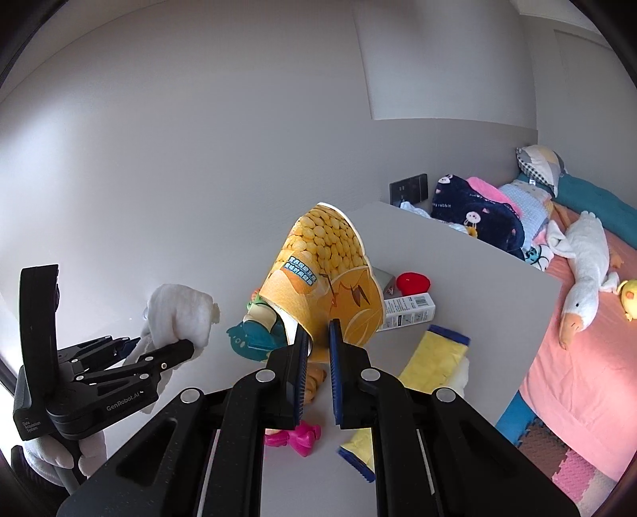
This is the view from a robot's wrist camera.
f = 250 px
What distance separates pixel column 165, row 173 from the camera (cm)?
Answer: 34.5 centimetres
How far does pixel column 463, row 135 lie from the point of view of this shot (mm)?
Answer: 730 millimetres
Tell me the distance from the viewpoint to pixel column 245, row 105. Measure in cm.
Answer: 36.2 centimetres
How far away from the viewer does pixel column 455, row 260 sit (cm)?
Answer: 37.2 centimetres
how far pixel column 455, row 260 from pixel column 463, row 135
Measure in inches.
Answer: 27.5 inches
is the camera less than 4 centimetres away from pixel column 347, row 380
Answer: No
